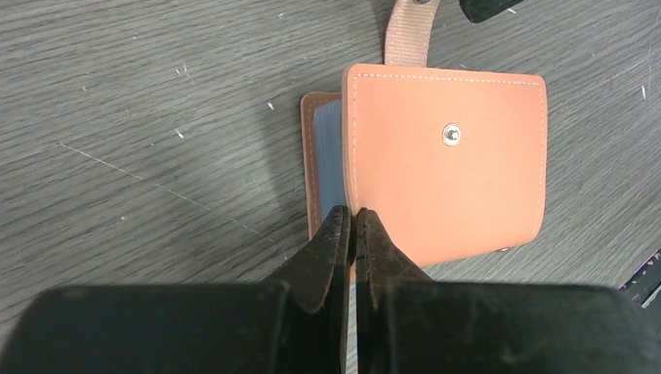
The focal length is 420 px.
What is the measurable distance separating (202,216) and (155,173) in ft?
0.070

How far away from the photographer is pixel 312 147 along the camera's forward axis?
166 millimetres

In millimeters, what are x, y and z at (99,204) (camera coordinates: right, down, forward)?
(-73, 5, 139)

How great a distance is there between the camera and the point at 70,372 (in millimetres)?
32

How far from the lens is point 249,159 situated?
15.8 cm

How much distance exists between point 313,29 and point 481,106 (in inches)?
2.93

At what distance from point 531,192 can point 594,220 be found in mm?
89

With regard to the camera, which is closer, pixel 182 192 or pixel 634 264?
pixel 182 192

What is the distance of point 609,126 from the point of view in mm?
245

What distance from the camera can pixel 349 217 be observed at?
0.137 meters

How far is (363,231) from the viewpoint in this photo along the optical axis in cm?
12.1

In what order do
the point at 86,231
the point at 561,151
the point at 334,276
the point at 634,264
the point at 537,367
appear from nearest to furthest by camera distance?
the point at 537,367 < the point at 334,276 < the point at 86,231 < the point at 561,151 < the point at 634,264

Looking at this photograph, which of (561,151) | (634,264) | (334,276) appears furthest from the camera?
(634,264)

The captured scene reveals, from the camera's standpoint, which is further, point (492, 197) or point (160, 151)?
point (492, 197)

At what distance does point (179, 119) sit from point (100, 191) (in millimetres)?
34

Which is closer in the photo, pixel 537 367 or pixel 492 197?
pixel 537 367

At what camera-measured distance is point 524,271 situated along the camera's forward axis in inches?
8.33

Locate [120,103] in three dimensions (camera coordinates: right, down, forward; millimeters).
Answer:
(-69, -28, 142)

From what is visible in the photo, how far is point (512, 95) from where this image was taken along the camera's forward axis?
6.56 inches

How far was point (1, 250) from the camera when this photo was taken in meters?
0.129

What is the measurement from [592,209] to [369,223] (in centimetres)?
17.5

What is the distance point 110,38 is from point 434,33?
0.136m

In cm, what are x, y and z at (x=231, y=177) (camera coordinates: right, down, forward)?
(-3.5, -0.4, 15.6)
